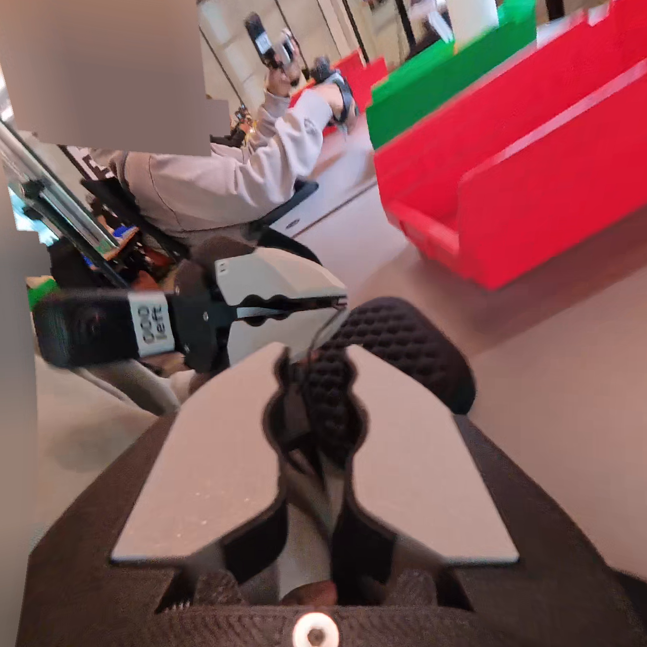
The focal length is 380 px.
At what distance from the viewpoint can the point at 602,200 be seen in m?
0.31

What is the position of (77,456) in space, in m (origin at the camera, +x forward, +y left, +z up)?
(0.218, 0.148, -0.081)

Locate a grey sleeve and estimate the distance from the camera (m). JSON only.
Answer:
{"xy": [234, 172], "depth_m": 0.904}

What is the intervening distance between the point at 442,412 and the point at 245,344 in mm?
142

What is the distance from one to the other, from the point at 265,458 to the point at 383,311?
11.46 inches

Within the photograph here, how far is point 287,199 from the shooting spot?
3.090 ft

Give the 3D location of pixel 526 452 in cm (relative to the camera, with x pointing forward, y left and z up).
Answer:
(21.1, -11.3, -7.4)

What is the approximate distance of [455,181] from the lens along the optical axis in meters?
0.48

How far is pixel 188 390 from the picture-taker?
1.238 feet

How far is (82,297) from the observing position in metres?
0.21

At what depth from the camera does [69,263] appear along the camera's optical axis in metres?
2.34

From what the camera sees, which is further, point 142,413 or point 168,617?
point 142,413

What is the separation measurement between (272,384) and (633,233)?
0.33m

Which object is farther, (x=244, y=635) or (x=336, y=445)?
(x=336, y=445)

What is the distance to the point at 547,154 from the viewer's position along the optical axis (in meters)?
0.28

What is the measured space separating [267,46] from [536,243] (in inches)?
39.89

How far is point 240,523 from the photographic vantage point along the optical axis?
6.4 cm

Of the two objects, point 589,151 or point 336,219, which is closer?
point 589,151

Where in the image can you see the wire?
[319, 330]

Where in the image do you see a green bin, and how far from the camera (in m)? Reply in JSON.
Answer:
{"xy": [443, 82], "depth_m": 0.715}
